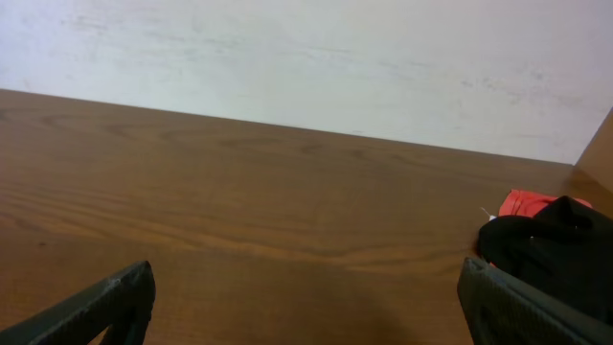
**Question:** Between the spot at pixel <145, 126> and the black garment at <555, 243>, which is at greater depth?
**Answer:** The spot at pixel <145, 126>, it's more distant.

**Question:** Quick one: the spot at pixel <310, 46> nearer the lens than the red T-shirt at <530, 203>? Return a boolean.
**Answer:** False

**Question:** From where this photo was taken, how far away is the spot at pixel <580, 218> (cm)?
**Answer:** It's roughly 36.6 centimeters from the lens.

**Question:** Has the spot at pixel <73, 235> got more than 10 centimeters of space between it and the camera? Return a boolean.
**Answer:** True

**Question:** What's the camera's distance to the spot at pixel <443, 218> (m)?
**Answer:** Maybe 0.415 meters.

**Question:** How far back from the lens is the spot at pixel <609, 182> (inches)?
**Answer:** Roughly 21.7 inches from the viewpoint.

